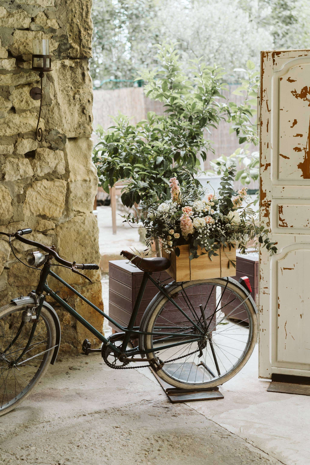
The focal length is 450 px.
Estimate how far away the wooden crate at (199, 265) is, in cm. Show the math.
Opposite edges: (162, 256), (236, 251)
Actual size: about 38.8 cm
Apparent size = sqrt((236 - 162)^2 + (256 - 251)^2) = 74 px
Distance from the camera = focal length * actual size / apparent size = 450 * 38.8 / 74 = 235.9 cm
